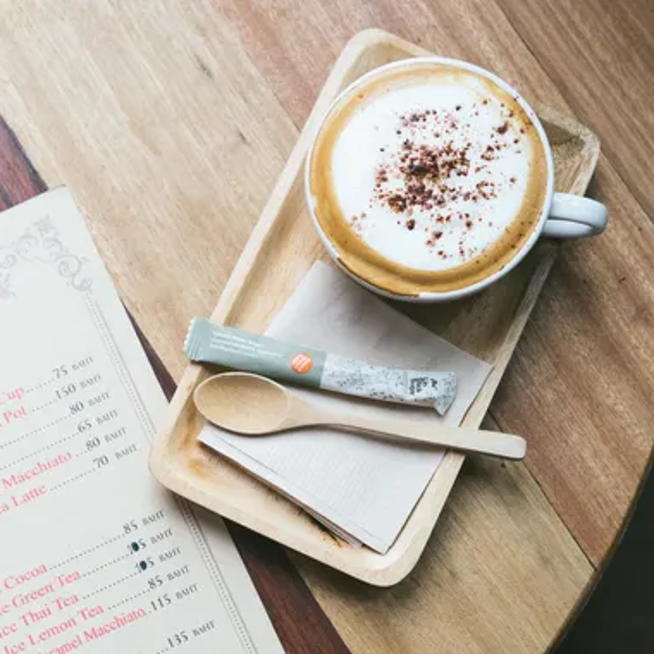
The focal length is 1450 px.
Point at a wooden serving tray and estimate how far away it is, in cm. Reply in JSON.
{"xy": [276, 283], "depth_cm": 58.0}
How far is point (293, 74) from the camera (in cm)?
58.8
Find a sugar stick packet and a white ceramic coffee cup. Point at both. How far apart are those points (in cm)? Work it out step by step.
Sugar stick packet: pixel (315, 367), depth: about 55.9 cm
White ceramic coffee cup: pixel (549, 219), depth: about 53.3 cm
Gap across the image: about 10.2 cm
Depth gap = 55.9 - 53.3 = 2.6 cm
Straight-line distance = sqrt(gap across the image^2 + depth gap^2) = sqrt(10.2^2 + 2.6^2) = 10.5 cm
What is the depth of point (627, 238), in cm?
57.4
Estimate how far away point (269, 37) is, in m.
0.588
